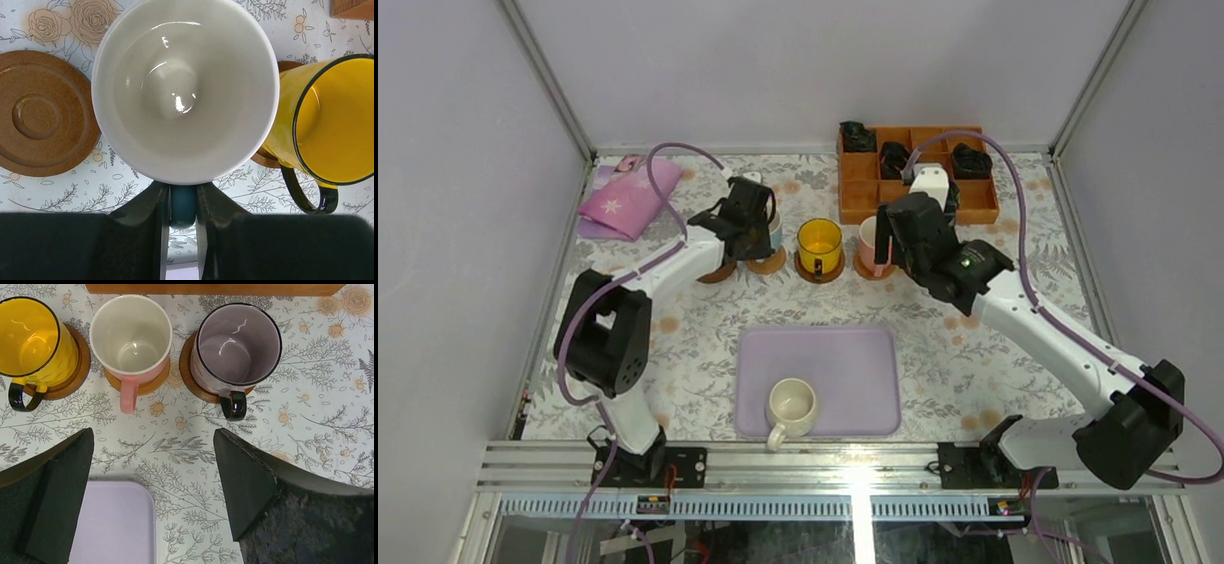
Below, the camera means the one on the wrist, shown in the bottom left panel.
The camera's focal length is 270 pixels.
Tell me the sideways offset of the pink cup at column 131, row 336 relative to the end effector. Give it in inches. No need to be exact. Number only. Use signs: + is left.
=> 1
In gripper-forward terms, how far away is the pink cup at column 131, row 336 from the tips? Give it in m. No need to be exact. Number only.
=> 0.21
